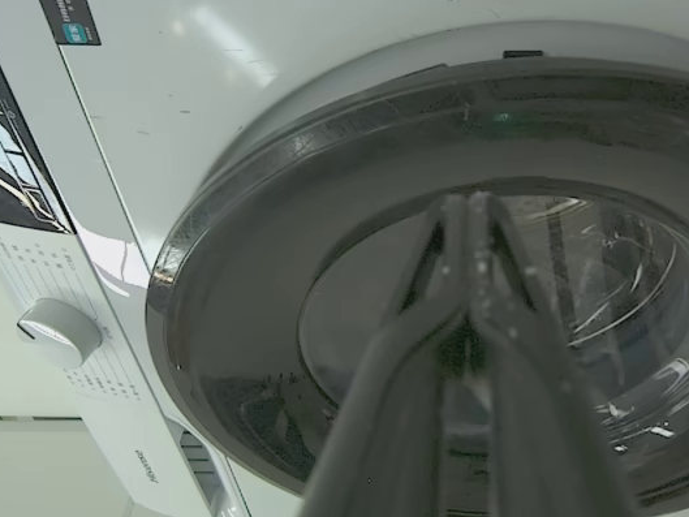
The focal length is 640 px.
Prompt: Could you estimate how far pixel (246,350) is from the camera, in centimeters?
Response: about 45.2cm

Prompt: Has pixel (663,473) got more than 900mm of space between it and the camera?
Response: no

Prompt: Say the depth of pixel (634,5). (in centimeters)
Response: about 28.6cm

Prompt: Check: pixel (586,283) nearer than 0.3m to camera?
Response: no

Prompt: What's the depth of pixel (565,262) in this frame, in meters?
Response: about 0.476m

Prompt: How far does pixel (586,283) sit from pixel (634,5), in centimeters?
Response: about 25.7cm

